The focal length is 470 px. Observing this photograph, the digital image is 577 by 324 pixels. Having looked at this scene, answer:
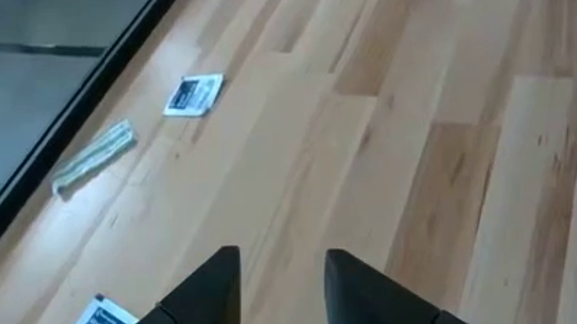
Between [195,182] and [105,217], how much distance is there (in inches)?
3.20

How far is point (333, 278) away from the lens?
0.321ft

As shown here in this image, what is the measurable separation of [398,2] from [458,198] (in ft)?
0.720

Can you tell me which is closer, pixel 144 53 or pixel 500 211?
pixel 500 211

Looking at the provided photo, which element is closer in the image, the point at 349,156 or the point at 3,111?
the point at 349,156

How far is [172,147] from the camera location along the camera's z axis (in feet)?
1.311

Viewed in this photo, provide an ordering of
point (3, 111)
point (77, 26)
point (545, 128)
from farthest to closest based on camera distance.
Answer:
point (77, 26), point (3, 111), point (545, 128)

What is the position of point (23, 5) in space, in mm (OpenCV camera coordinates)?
(-1931, -1145, 3327)

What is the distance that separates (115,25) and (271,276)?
9.127 ft

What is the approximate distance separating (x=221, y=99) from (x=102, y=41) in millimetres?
2541

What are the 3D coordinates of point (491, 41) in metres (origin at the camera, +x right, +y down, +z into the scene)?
(0.152, -0.091, 0.375)

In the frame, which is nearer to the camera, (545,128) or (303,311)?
(303,311)

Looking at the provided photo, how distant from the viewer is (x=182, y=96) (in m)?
0.438

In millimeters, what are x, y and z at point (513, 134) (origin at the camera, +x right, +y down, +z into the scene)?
(144, -17, 317)

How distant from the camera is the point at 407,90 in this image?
36.7cm

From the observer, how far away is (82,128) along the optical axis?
1.491 feet

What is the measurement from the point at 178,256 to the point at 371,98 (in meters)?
0.188

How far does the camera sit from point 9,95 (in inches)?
101.59

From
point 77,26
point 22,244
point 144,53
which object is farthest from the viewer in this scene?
point 77,26

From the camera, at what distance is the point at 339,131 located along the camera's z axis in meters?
0.359

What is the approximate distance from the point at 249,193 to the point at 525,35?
23.6cm

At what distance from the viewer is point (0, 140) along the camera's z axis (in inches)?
91.35

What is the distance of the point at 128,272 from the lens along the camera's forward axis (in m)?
0.329
